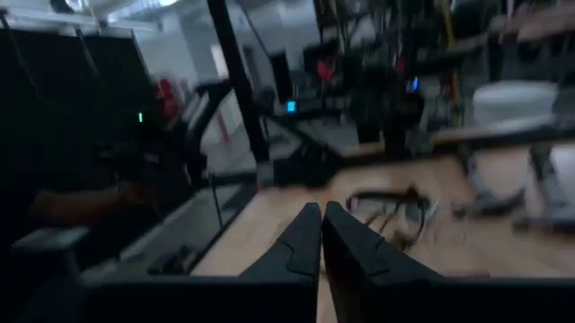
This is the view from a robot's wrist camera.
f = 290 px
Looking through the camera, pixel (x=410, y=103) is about 22 inches away.
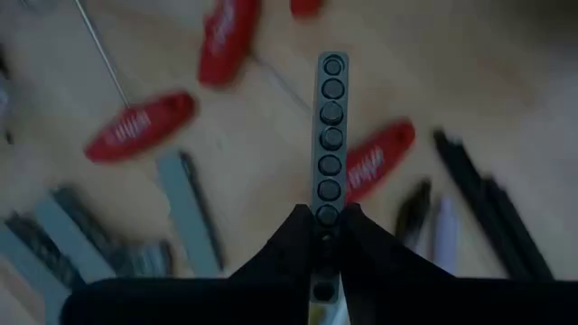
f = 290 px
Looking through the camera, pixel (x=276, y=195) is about 7 inches away.
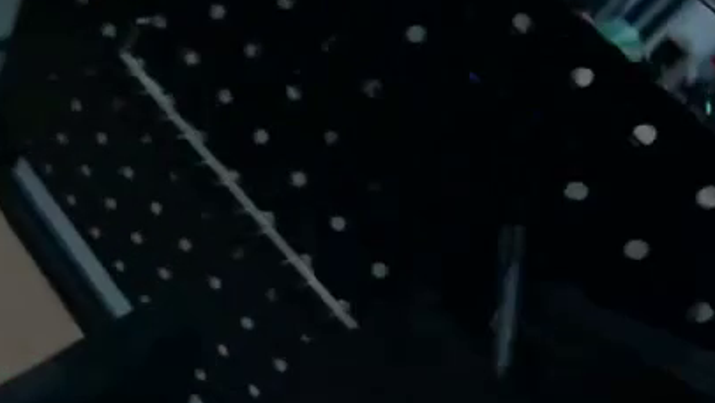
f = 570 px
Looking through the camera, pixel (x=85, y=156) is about 16 inches away.
